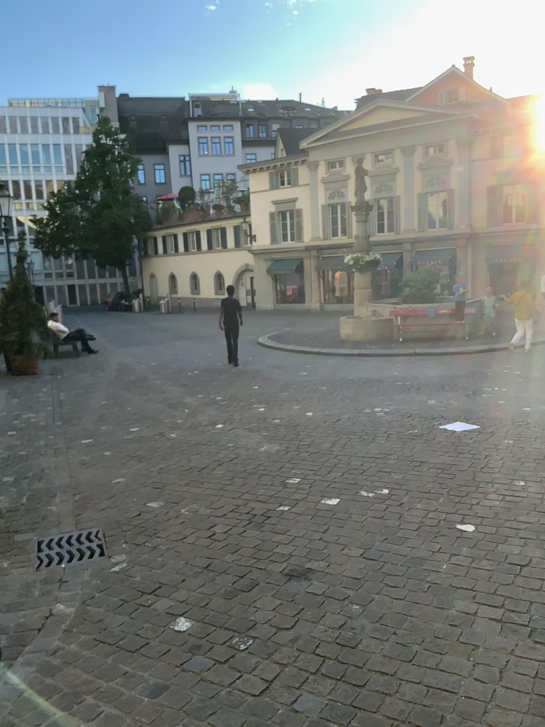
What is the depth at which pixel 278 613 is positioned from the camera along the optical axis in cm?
255

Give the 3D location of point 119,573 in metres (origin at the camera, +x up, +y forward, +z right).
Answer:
(-1.09, 3.03, -0.76)

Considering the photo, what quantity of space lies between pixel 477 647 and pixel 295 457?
2.75 m

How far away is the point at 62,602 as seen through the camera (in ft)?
9.05

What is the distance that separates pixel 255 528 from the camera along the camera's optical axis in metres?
3.51

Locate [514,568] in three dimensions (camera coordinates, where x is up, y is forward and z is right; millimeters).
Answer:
(-1003, 2873, 1145)

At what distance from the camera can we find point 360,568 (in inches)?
115

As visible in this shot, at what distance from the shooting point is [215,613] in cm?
258

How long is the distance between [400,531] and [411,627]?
97 centimetres

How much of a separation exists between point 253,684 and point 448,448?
10.4 feet

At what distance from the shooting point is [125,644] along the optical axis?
7.79 feet

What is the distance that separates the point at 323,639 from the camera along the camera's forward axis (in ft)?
7.72

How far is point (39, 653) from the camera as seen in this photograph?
233 centimetres

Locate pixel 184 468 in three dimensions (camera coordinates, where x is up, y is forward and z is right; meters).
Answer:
(-0.88, 4.75, -0.68)

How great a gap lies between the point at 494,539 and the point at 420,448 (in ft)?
5.75

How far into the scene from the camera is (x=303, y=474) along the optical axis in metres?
4.49
